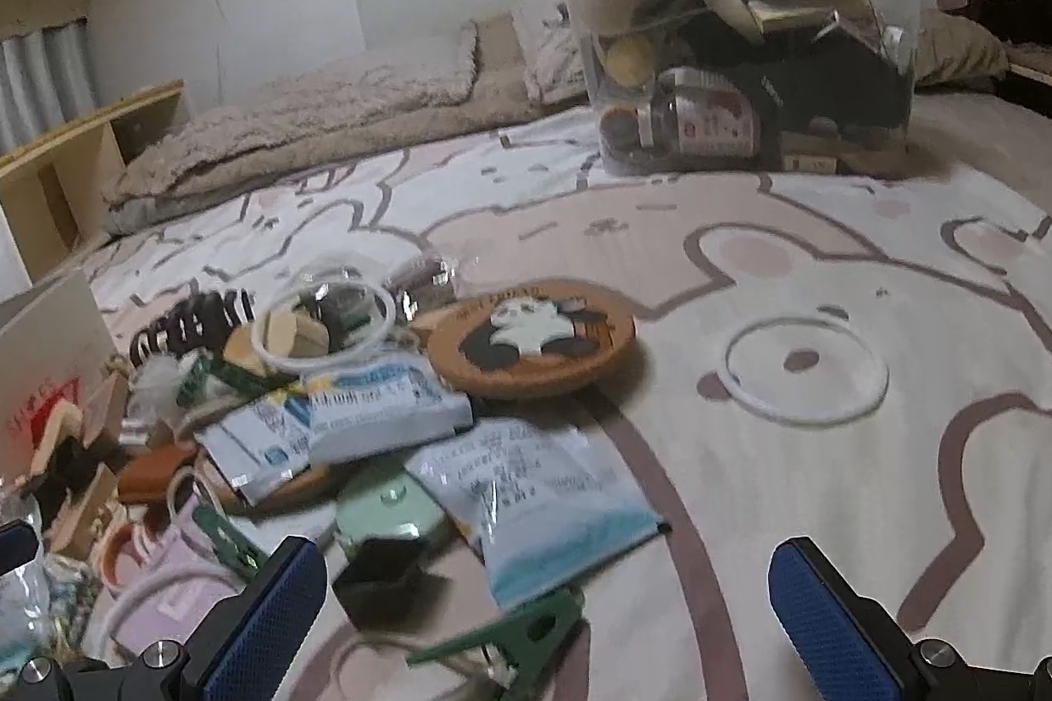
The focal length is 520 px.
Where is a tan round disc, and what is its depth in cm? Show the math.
Location: (538, 337)
Opposite edges: (427, 352), (634, 329)
Size in pixels = √((634 − 427)² + (352 − 329)²) = 208 px
True size ≈ 9.3 cm
Depth = focal length × true size ÷ size in pixels = 520 × 9.3 ÷ 208 = 23.2 cm
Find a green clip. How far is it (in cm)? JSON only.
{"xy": [534, 631], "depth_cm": 13.7}
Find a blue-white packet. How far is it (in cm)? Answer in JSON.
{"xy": [529, 494], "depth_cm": 16.7}
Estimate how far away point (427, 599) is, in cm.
16.0
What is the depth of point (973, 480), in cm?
14.5
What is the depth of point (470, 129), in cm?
76.9
